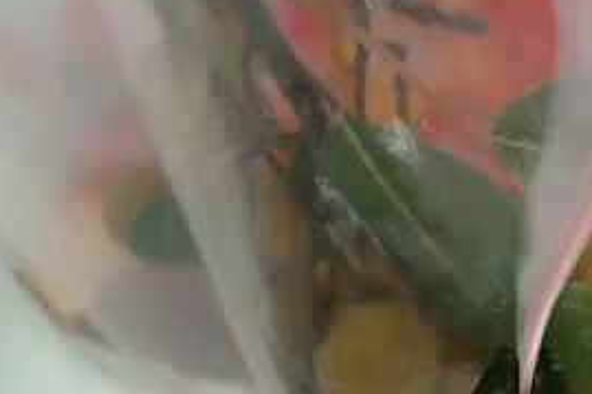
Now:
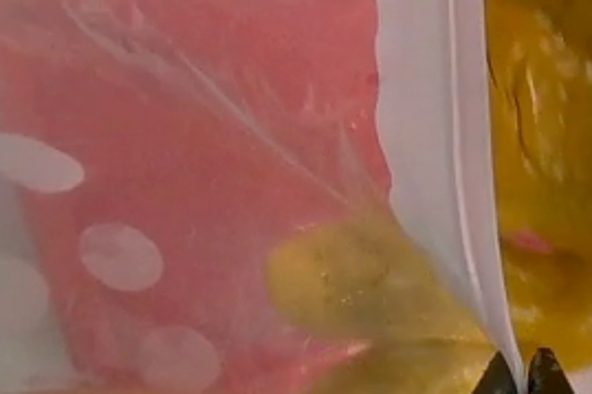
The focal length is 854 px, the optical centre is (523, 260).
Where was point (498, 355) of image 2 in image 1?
moved
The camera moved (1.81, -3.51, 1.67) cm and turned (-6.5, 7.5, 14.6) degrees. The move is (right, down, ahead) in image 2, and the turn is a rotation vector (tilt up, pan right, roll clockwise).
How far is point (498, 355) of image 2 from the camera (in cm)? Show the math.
Same point in image 1: it moved, so can't triangulate
Depth ≈ 13.6 cm
